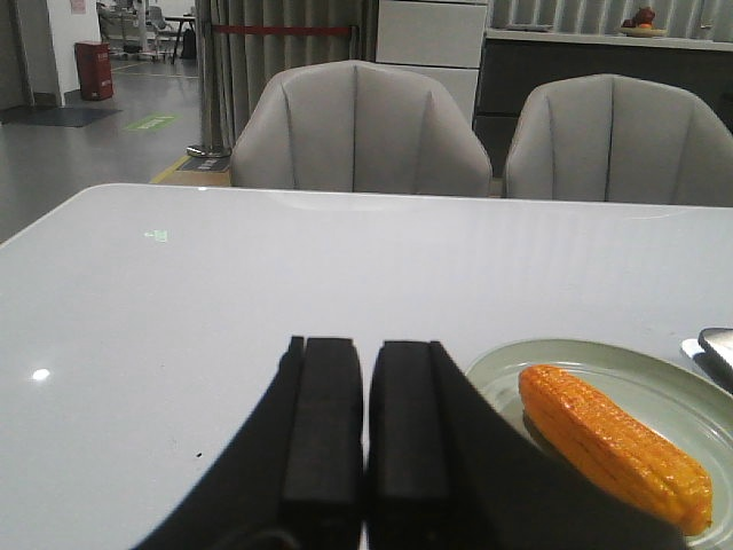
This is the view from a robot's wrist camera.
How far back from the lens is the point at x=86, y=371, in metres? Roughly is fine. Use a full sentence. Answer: The distance between the lens and the point at x=86, y=371 is 0.43 metres.
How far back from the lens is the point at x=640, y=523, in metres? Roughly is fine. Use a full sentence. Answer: The distance between the lens and the point at x=640, y=523 is 0.06 metres.
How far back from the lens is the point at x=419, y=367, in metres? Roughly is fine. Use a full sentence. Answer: The distance between the lens and the point at x=419, y=367 is 0.11 metres.
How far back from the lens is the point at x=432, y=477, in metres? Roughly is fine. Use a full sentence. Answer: The distance between the lens and the point at x=432, y=477 is 0.08 metres.
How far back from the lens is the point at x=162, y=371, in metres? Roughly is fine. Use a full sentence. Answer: The distance between the lens and the point at x=162, y=371 is 0.43 metres.
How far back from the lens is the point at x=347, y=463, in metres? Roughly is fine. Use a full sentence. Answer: The distance between the lens and the point at x=347, y=463 is 0.08 metres.
